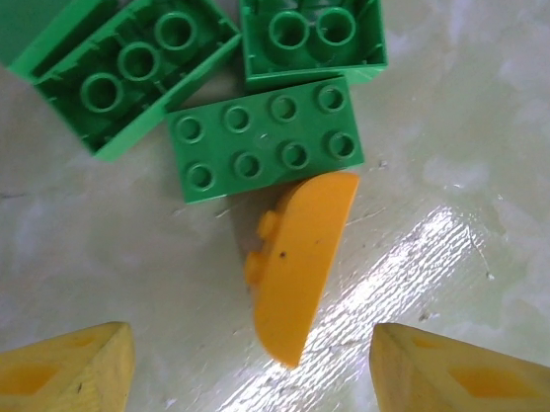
The end effector reaches the longer green lego @ column 138, row 73 with its fingertips after moving 4.0 centimetres to the left, 4.4 centimetres up and 6.8 centimetres forward.
For the fingers to line up with the green eight-stud lego @ column 267, row 152, the hand should shift 0.5 centimetres to the right.
Relative to the jaws and in their own frame, the short green lego @ column 311, row 34 is 2.0 centimetres to the right, 5.6 centimetres up and 7.6 centimetres forward.
The lateral correction needed for the yellow-orange sloped lego @ column 301, row 256 is to the right.
The fingertips would draw level with the yellow-orange sloped lego @ column 301, row 256 after a forward move of 2.7 centimetres.
Looking through the wrist camera, the vertical separation between the gripper's forward line and the green eight-stud lego @ column 267, row 152 is 2.1 centimetres up.
